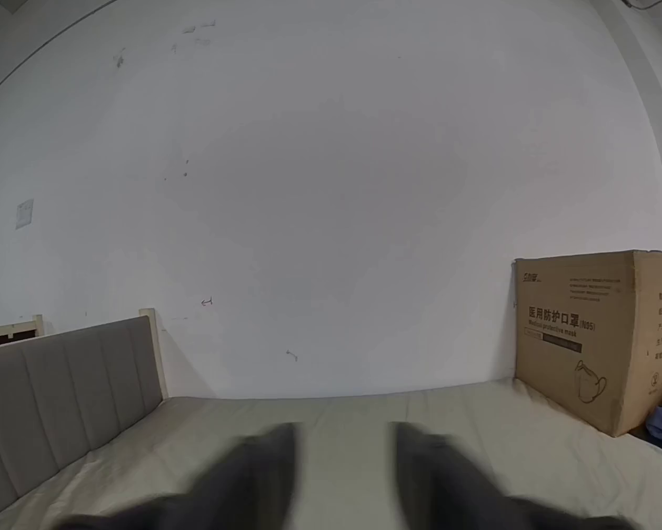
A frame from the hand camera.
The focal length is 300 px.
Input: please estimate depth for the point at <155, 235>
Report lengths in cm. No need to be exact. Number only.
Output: 116
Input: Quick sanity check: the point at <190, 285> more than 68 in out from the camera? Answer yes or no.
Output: No.
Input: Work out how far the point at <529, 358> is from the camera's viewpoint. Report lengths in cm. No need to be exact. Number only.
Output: 95
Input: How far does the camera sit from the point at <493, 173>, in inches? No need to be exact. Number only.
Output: 44
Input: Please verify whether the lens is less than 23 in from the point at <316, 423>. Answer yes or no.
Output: No.
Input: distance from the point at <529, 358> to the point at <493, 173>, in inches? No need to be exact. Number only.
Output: 30
